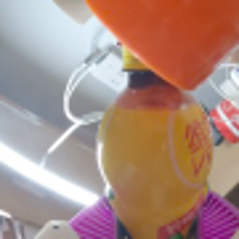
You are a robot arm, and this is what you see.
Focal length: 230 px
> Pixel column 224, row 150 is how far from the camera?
Estimated at 21.2 inches.
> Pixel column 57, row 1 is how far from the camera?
Estimated at 9.5 inches.
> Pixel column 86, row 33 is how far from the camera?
Estimated at 20.6 inches.
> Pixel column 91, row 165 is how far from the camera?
Estimated at 22.1 inches.
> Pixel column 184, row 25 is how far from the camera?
Estimated at 2.8 inches.
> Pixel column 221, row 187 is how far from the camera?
Estimated at 19.5 inches.
